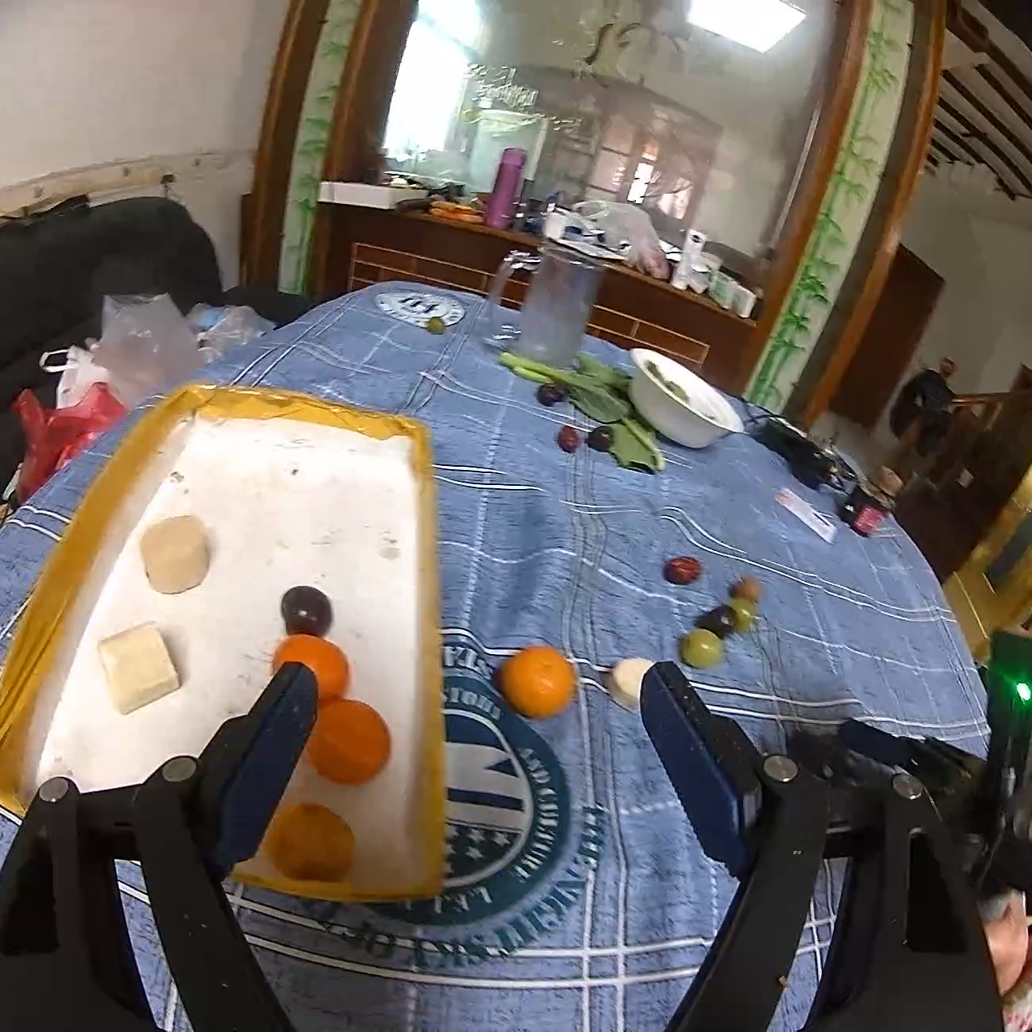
Operator: Any idea how wide the orange @ (537, 679) is? Round it.
Robot: about 3 centimetres
Operator: Which is the more faraway one, the orange @ (537, 679) or the yellow-rimmed tray?
Robot: the yellow-rimmed tray
